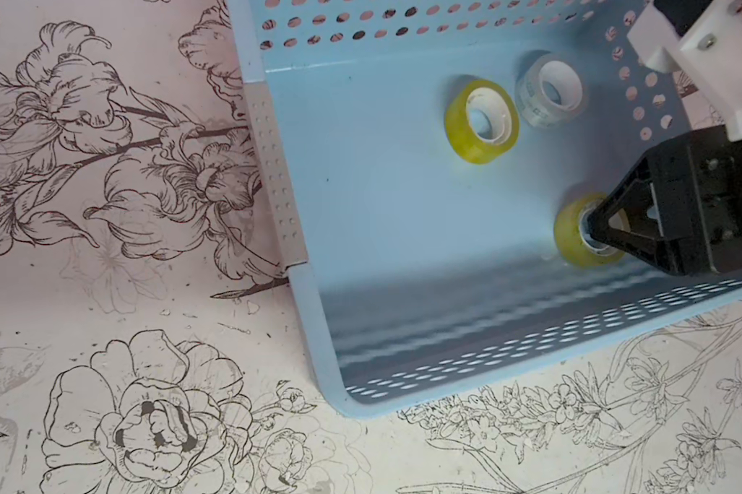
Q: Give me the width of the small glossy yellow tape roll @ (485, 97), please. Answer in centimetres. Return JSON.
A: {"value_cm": 5.0}
